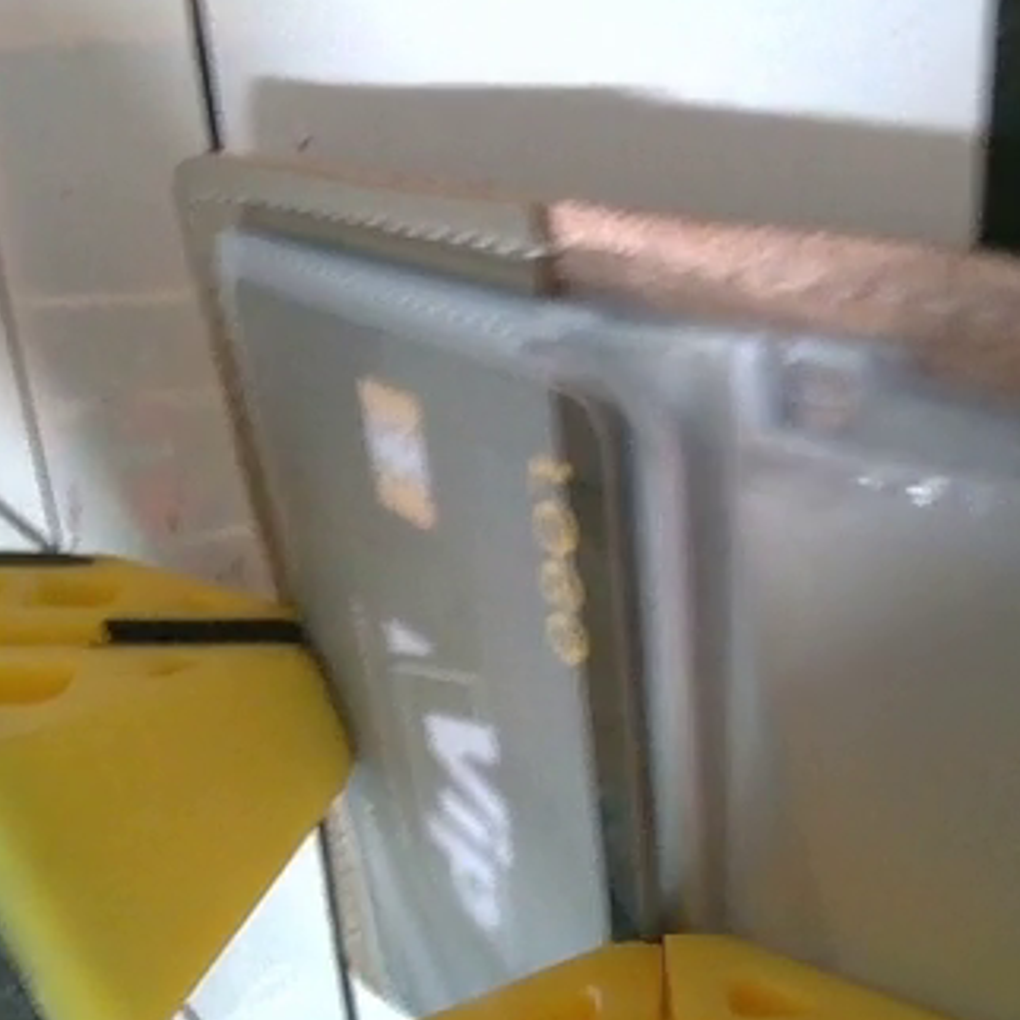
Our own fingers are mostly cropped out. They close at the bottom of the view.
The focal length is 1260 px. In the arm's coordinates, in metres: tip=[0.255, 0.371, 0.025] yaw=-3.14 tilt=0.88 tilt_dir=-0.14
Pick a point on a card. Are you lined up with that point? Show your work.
Card: at (419, 688)
Going straight down, the gripper lands at: (775, 939)
Gap right in the image ≈ -0.034 m
Gap up in the image ≈ 0.014 m
Image right, in the arm's axes = (cos(yaw), sin(yaw)) = (cos(-3.14), sin(-3.14)) = (-1.000, -0.002)
Image up, in the arm's axes = (-sin(yaw), cos(yaw)) = (0.002, -1.000)
Move = gap right × image right + gap up × image up = -0.034 × (-1.000, -0.002) + 0.014 × (0.002, -1.000) = (0.034, -0.014) m
Goal = tip + move = (0.255, 0.371) + (0.034, -0.014) = (0.289, 0.357) m
Length of the move = √(0.034² + (-0.014)²) = 0.037 m
Lined up (within 0.02 m)? 0.037 ≥ 0.02, so no
